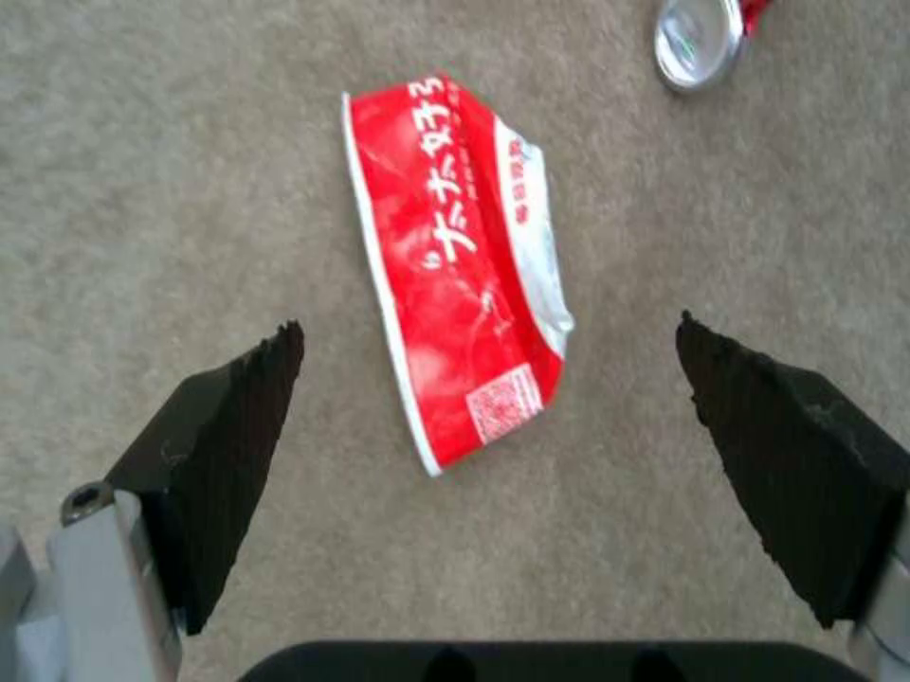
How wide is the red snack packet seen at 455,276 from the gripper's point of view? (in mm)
I'd estimate 93 mm.
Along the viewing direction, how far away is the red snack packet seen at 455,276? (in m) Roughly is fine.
Around 0.24 m.
